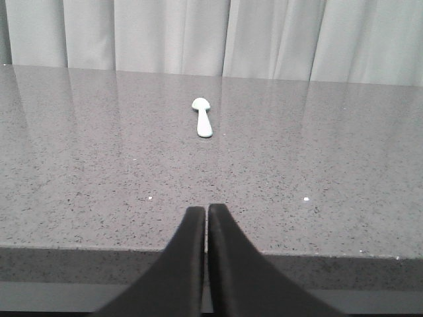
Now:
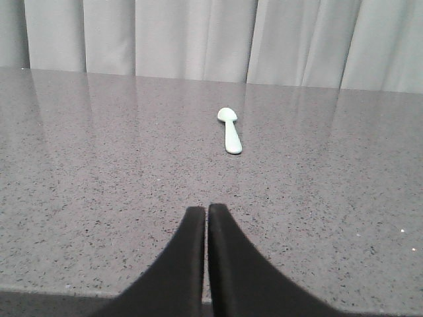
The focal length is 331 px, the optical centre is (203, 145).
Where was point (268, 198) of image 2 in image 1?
[232, 172]
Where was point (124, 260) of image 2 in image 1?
[102, 221]
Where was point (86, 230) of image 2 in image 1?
[68, 200]
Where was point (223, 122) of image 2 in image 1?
[197, 110]
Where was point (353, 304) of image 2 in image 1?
[293, 249]
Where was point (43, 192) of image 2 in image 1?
[29, 170]
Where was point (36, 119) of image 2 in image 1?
[19, 110]
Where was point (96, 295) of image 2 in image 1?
[77, 248]
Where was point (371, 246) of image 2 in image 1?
[316, 207]
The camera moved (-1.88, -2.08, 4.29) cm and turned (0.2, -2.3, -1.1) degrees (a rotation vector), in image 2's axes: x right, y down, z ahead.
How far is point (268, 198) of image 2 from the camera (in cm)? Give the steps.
In image 1: (232, 172)
Lens distortion: small
Corrected for the turn = (232, 172) rotated by (-0.2, 2.3, 1.1) degrees = (245, 174)
Disparity in y = 174 - 198 = -24 px
Pixels from centre = 174 - 145 = 29 px
Depth = (focal length × move down - pixels from centre × move ahead) / disparity = (331 × (-2.08) - 29 × 4.29) / (-24) = (-688.48 - 124.41) / (-24) = -812.89 / (-24) = 33.9 cm
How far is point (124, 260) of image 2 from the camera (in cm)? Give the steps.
In image 1: (102, 221)
Lens distortion: small
Corrected for the turn = (102, 221) rotated by (-0.2, 2.3, 1.1) degrees = (115, 220)
Disparity in y = 220 - 260 = -40 px
Pixels from centre = 220 - 145 = 75 px
Depth = (focal length × move down - pixels from centre × move ahead) / disparity = (331 × (-2.08) - 75 × 4.29) / (-40) = (-688.48 - 321.75) / (-40) = -1010.23 / (-40) = 25.3 cm
